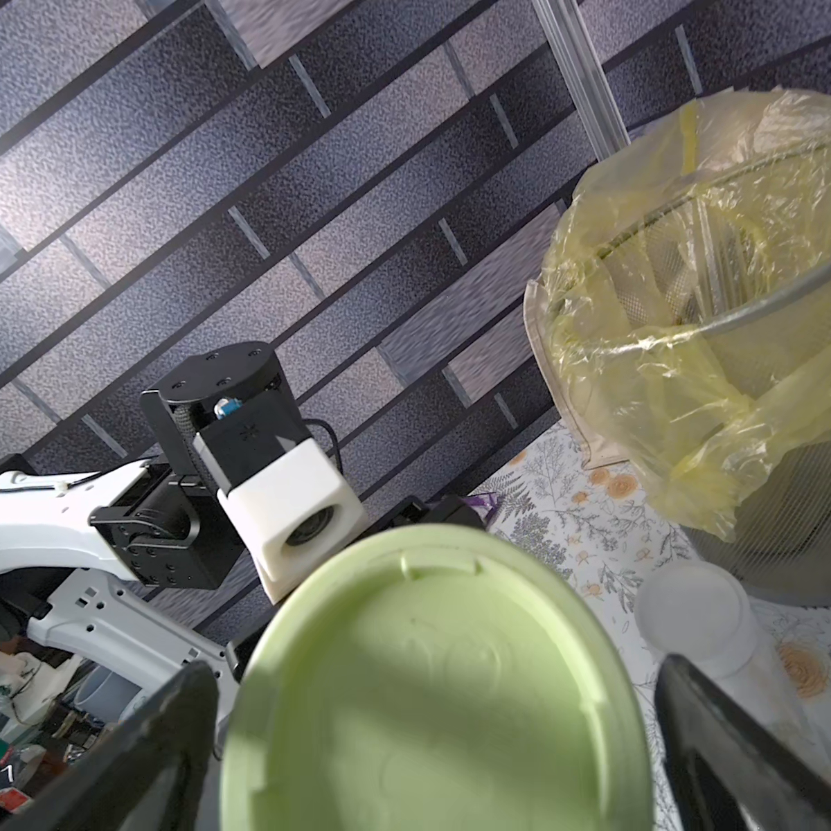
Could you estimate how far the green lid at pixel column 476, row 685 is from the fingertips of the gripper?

0.9 centimeters

